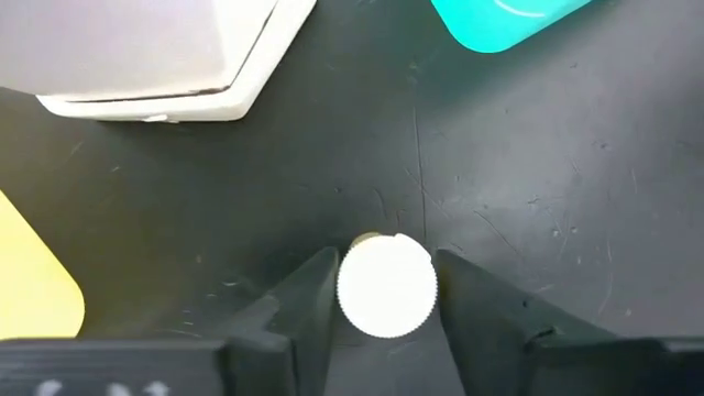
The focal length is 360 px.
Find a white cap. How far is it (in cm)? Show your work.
Pixel: (387, 279)
Endpoints: (384, 235), (389, 337)
Apparent size = √((389 − 384)² + (337 − 235)²) = 102 px
True size ≈ 3.0 cm
Distance from the camera = focal length × true size ÷ apparent size = 360 × 3.0 ÷ 102 = 10.6 cm
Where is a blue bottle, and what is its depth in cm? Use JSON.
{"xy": [490, 23], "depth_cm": 11.7}
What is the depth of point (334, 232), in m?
0.171
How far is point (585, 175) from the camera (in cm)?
17.3
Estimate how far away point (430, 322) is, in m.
0.169
